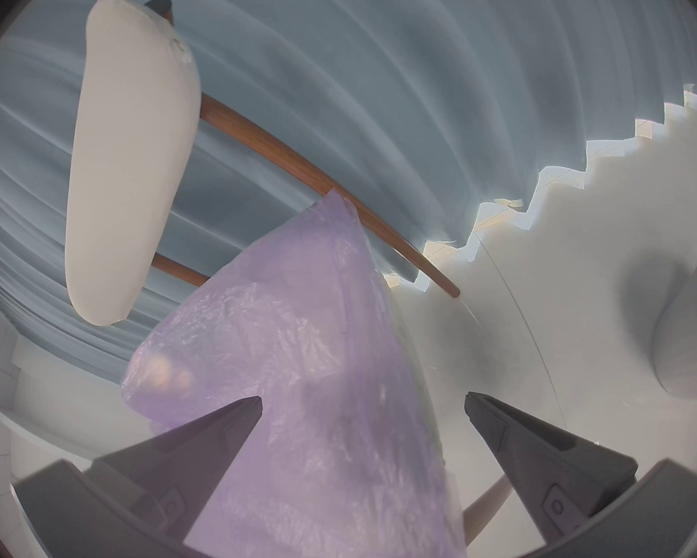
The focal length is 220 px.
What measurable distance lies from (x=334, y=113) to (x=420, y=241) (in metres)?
0.40

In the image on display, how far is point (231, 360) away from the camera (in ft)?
0.45

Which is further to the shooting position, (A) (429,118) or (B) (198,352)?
(A) (429,118)

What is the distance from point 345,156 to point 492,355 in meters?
0.52

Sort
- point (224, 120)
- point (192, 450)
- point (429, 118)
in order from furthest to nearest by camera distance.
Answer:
1. point (429, 118)
2. point (224, 120)
3. point (192, 450)

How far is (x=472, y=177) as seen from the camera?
0.47 meters

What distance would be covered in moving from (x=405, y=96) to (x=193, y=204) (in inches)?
18.90

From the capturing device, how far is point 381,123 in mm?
317

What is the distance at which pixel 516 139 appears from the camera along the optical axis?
0.33 meters

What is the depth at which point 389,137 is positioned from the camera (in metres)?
0.33

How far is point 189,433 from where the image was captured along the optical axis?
1.94 inches

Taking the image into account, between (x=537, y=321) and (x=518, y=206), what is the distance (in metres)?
0.28

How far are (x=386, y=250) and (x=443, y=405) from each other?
1.282 ft

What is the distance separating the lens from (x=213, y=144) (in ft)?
1.10

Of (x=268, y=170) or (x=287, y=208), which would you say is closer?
(x=268, y=170)

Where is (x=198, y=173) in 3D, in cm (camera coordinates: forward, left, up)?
(38.2, 31.6, 22.4)

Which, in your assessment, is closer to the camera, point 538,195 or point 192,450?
point 192,450

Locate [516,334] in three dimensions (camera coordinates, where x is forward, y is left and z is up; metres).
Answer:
(0.381, -0.357, -0.116)

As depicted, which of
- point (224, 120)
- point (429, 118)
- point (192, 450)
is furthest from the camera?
point (429, 118)

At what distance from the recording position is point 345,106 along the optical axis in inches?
11.42

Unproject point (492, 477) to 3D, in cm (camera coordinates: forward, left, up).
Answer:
(27.5, -28.0, -38.7)

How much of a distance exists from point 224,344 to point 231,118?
242 millimetres

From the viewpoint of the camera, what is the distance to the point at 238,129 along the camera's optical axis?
20.9 centimetres
